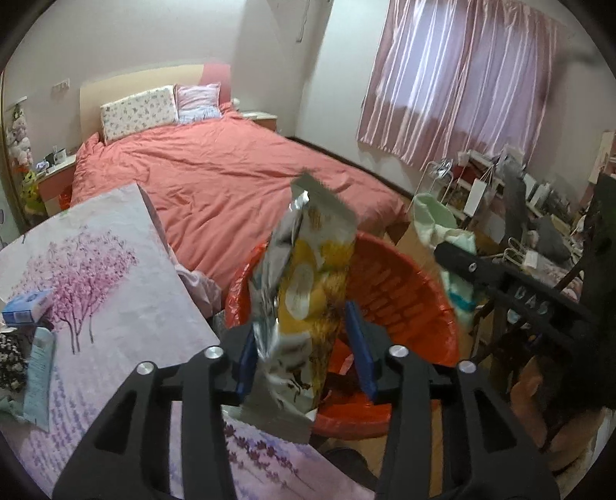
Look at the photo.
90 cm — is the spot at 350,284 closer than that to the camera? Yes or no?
Yes
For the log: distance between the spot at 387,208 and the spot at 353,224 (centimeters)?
From the spot at 387,208 to the spot at 353,224 it is 98.0 cm.
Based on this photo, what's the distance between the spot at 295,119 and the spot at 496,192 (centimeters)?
A string stretched from the spot at 295,119 to the spot at 496,192 would measure 254.1 cm.
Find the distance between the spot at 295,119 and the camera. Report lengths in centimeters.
The spot at 295,119 appears at a camera distance of 280.6 cm.
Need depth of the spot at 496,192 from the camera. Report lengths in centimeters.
The spot at 496,192 sits 130.7 cm from the camera.
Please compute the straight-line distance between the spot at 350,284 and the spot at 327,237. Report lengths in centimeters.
The spot at 327,237 lies at a distance from the spot at 350,284 of about 28.2 cm.
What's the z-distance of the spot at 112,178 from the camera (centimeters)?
Judging by eye, the spot at 112,178 is 82.3 cm from the camera.
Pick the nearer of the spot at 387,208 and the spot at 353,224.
Of the spot at 387,208 and the spot at 353,224, nearest the camera position is the spot at 353,224.
